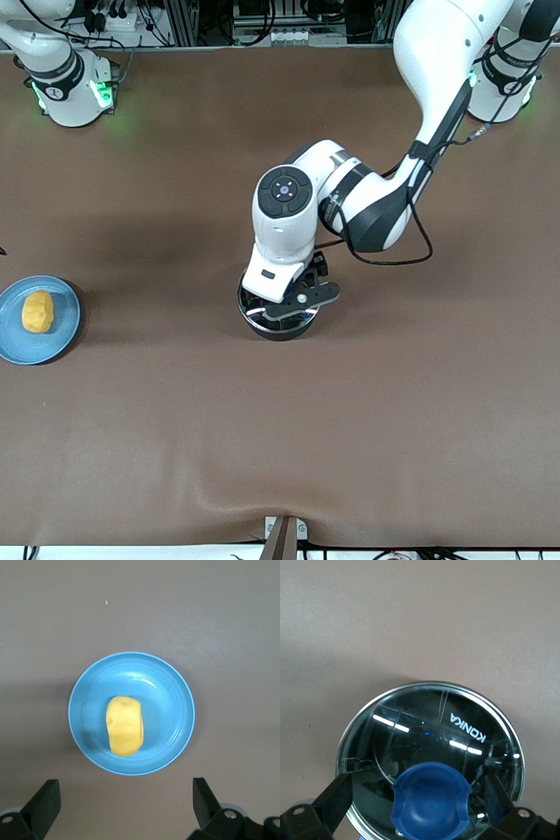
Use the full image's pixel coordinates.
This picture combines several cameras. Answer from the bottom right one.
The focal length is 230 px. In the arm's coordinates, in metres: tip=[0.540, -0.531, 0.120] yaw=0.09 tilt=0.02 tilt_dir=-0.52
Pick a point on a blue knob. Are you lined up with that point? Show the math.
Blue knob: at (431, 802)
Going straight down, the gripper lands at: (418, 787)
Offset right in the image ≈ 0.009 m
Offset up in the image ≈ -0.008 m
Image right, in the arm's axes = (cos(yaw), sin(yaw)) = (cos(0.09), sin(0.09)) = (0.996, 0.090)
Image up, in the arm's axes = (-sin(yaw), cos(yaw)) = (-0.090, 0.996)
Move = offset right × image right + offset up × image up = 0.009 × (0.996, 0.090) + (-0.008) × (-0.090, 0.996) = (0.010, -0.007) m
Target = tip + move = (0.540, -0.531) + (0.010, -0.007) = (0.550, -0.538) m
Length of the move = √(0.010² + (-0.007)²) = 0.012 m
Lined up (within 0.02 m)? 0.012 < 0.02, so yes
